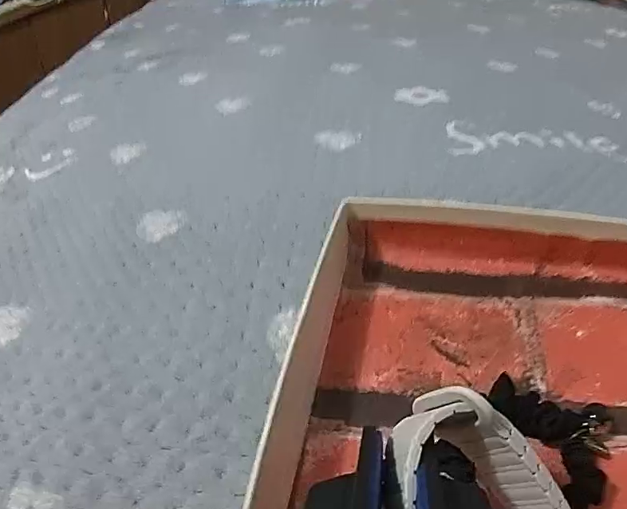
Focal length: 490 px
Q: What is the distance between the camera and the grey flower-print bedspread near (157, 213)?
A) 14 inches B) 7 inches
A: A
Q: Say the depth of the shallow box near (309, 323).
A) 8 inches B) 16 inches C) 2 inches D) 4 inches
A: A
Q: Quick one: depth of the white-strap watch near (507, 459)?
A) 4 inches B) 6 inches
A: A
